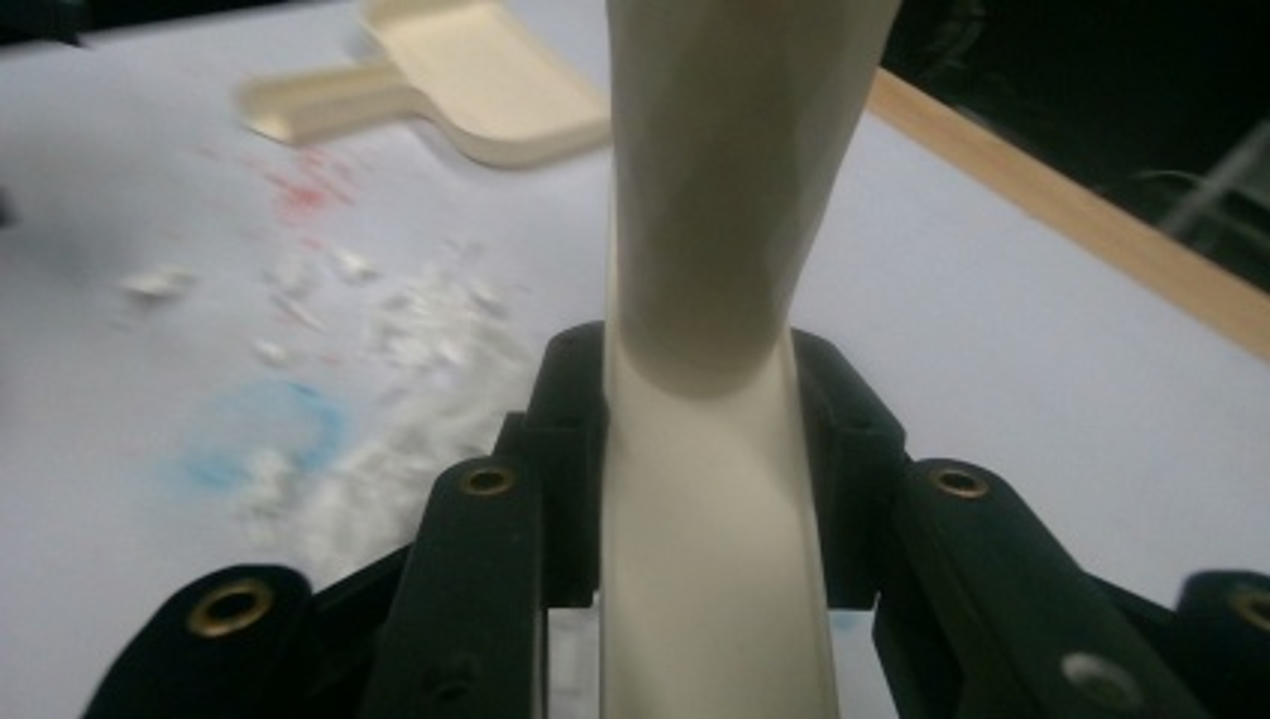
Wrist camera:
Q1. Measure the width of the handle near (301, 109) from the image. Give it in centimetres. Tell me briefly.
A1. The handle near (301, 109) is roughly 3.5cm across.

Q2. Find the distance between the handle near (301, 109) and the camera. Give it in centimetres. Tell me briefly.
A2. In camera coordinates, the handle near (301, 109) has a depth of 31.8cm.

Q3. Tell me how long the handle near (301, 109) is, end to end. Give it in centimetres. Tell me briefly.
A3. The real-world length of the handle near (301, 109) comes to approximately 8.5cm.

